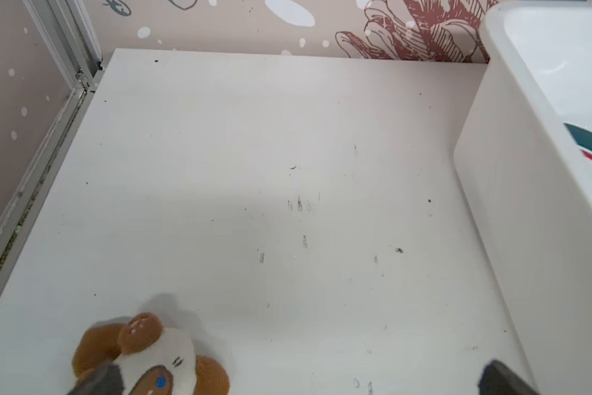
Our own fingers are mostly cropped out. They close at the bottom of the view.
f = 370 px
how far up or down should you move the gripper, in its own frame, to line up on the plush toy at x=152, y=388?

12.7 centimeters down

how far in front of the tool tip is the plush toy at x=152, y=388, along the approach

8.6 centimeters

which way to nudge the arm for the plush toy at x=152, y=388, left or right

left

